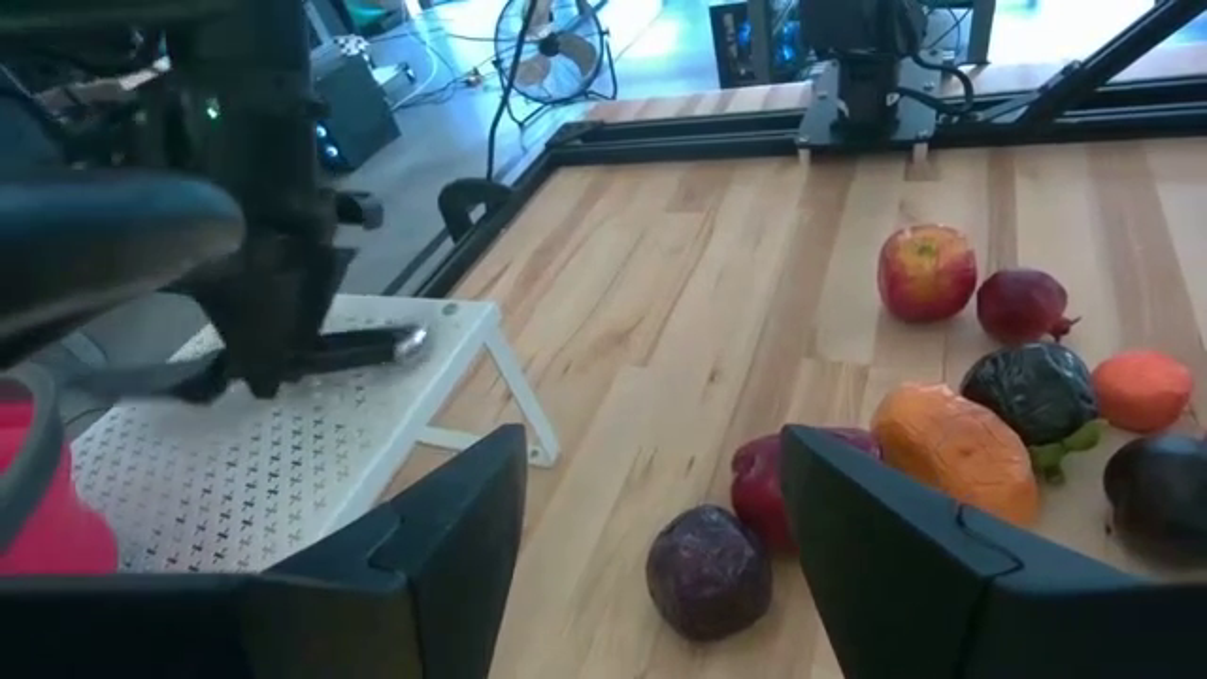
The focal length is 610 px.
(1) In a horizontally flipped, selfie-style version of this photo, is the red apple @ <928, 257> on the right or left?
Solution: left
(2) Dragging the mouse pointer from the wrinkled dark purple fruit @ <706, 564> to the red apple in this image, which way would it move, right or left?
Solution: right
